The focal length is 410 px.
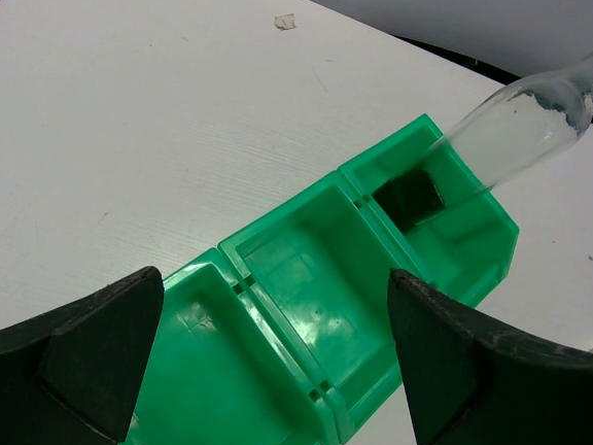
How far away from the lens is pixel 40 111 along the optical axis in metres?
0.360

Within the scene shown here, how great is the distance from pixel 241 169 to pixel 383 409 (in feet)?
0.853

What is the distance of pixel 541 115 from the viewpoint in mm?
249

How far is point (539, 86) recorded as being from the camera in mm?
247

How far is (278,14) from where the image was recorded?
0.483m

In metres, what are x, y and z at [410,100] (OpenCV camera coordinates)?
(0.139, -0.149, 0.498)

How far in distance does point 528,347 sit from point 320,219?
299mm

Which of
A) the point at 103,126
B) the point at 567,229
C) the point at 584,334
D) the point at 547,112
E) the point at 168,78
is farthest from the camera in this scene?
the point at 567,229

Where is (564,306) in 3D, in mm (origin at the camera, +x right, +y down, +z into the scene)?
(306, 96, 462)

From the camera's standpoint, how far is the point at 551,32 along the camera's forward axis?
0.532 metres

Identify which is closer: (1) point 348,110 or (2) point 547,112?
(2) point 547,112

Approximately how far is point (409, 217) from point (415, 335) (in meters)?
0.281

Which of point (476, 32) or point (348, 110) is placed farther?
point (476, 32)

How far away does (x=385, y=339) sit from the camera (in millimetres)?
376

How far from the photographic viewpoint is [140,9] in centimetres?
42.8

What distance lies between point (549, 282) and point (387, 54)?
33.5 cm

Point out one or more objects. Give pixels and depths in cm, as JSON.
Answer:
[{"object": "green tray", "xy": [275, 212], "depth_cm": 30.8}]

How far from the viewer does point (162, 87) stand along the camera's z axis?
405mm
